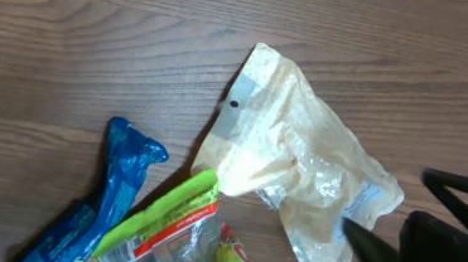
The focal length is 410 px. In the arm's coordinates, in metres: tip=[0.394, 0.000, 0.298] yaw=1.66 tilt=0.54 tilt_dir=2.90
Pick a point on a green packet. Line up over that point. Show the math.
Green packet: pixel (173, 252)
Where the gripper would land: (115, 141)
Error right in the picture ≈ 0.049 m
Error up in the picture ≈ -0.092 m
Picture right, in the arm's axes = (cos(yaw), sin(yaw)) = (cos(1.66), sin(1.66)) = (-0.089, 0.996)
Picture up, in the arm's axes = (-sin(yaw), cos(yaw)) = (-0.996, -0.089)
Move = error right × picture right + error up × picture up = 0.049 × (-0.089, 0.996) + (-0.092) × (-0.996, -0.089) = (0.087, 0.057) m
Goal = tip + move = (0.394, 0.000) + (0.087, 0.057) = (0.481, 0.057) m
Distance to move = √(0.087² + 0.057²) = 0.104 m
Lined up already (within 0.02 m)? 0.104 ≥ 0.02, so no
